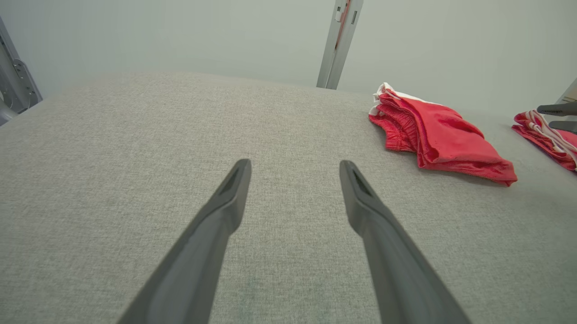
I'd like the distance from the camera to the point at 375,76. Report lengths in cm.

About 76.4 centimeters.

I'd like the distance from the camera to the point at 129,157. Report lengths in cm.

About 21.9 centimeters.

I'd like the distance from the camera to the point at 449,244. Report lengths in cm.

About 20.1 centimeters.

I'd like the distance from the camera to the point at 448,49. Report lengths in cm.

About 71.7 centimeters.

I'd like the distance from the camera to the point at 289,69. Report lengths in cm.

About 73.3 centimeters.

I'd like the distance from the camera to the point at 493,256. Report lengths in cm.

About 19.9 centimeters.

